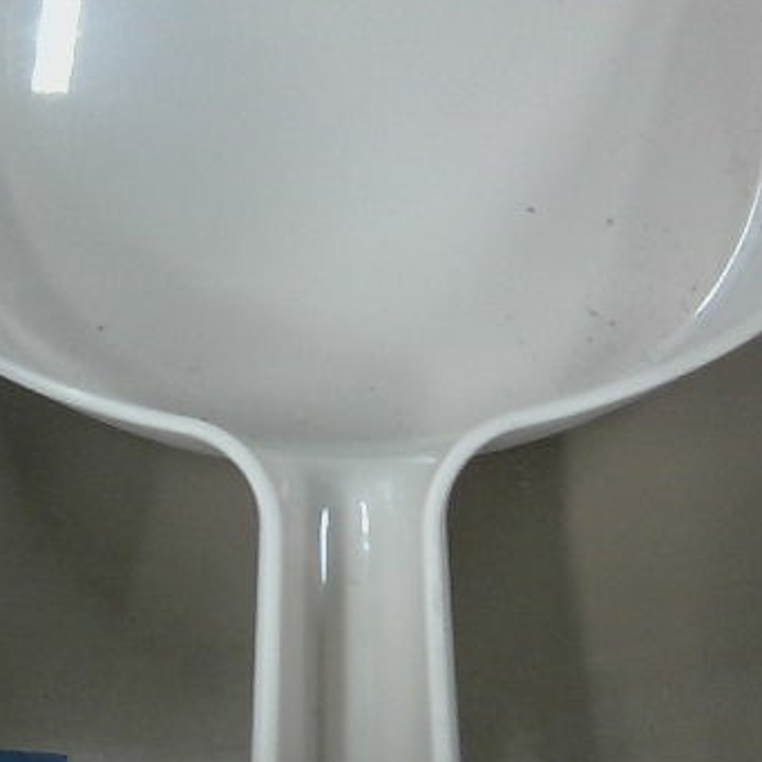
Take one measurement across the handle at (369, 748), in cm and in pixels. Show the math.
True size ≈ 2.8 cm
Endpoints: (255, 748), (456, 748)
Size in pixels = 456 - 255 = 201 px
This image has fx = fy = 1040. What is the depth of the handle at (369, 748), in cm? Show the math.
Depth = focal length · true size / size in pixels = 1040 · 2.8 / 201 = 14.5 cm
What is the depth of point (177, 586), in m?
0.230
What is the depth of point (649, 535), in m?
0.225
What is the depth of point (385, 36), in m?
0.250
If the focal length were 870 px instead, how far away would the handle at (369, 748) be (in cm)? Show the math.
Depth = focal length · true size / size in pixels = 870 · 2.8 / 201 = 12.1 cm
